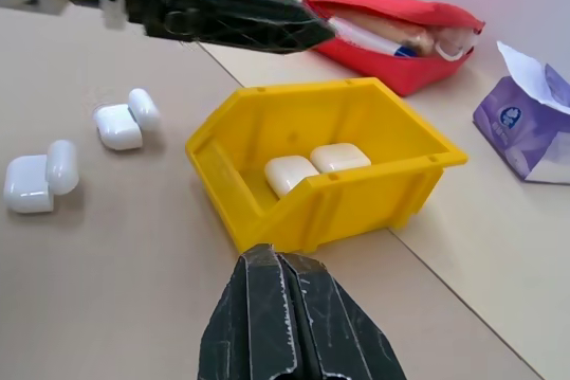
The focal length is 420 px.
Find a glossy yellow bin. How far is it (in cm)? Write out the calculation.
Pixel: (261, 124)
Edge pixels: (200, 176), (465, 153)
Apparent span = sqrt((465 - 200)**2 + (176 - 153)**2) = 266 px
Physical span ~ 19.4 cm
Distance = focal length * physical span / apparent span = 420 * 19.4 / 266 = 30.6 cm
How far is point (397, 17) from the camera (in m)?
0.502
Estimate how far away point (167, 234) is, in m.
0.294
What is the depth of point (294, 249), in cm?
29.2
